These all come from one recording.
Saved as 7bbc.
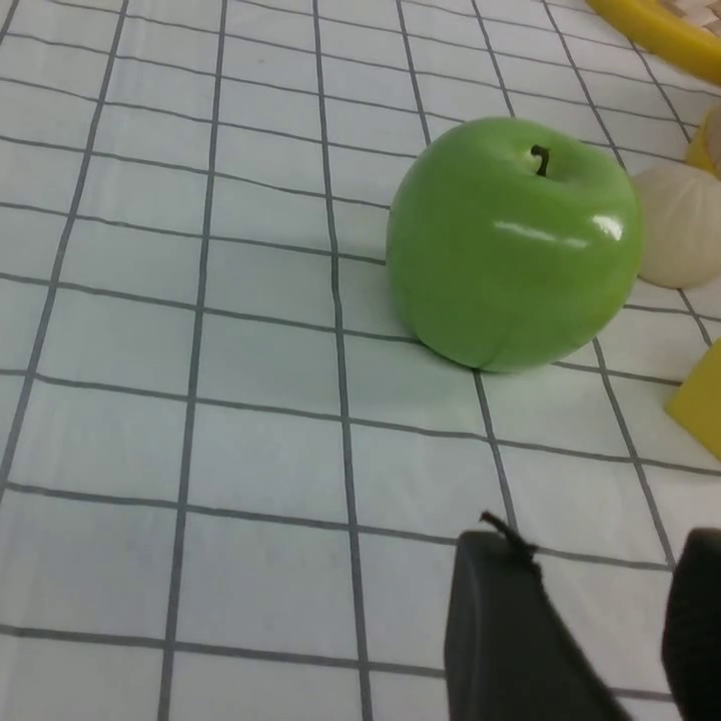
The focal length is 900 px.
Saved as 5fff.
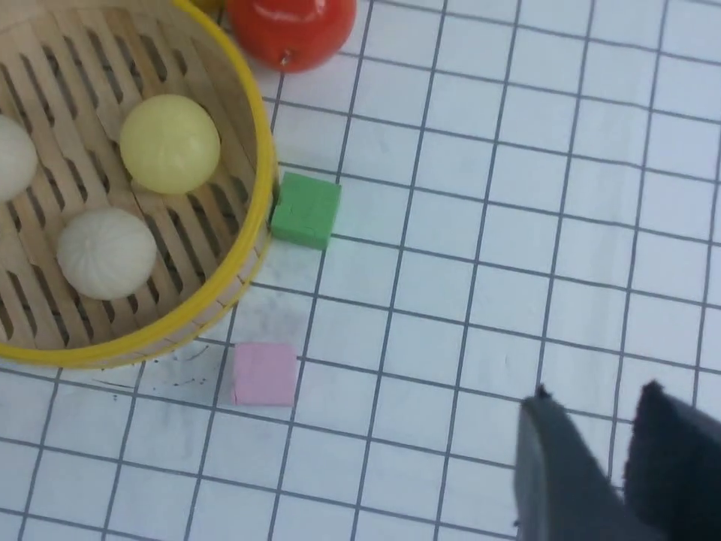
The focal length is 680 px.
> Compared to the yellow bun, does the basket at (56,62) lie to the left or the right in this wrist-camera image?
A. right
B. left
B. left
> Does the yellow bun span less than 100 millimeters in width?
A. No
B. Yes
B. Yes
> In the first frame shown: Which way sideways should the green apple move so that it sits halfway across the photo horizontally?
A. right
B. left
B. left
